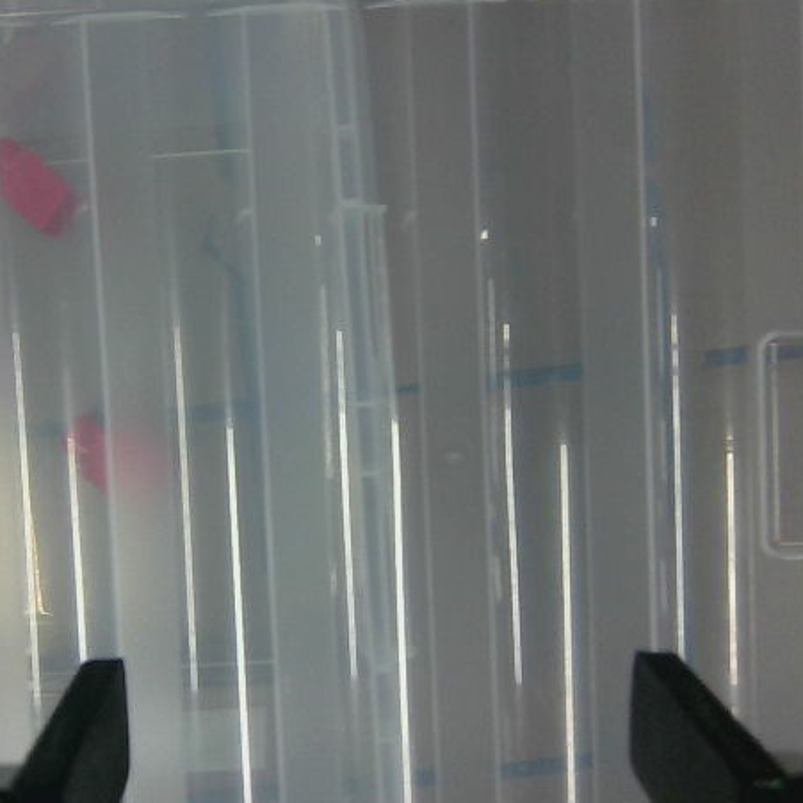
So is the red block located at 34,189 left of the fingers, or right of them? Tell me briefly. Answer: Left!
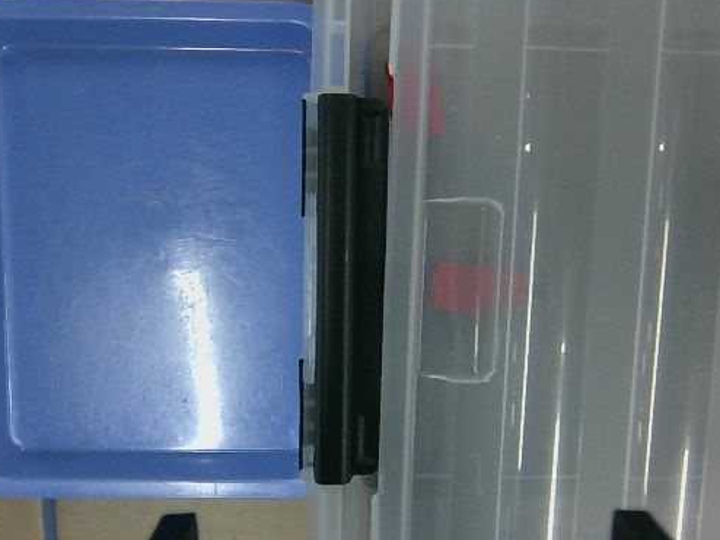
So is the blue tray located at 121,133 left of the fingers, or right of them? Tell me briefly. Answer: Left!
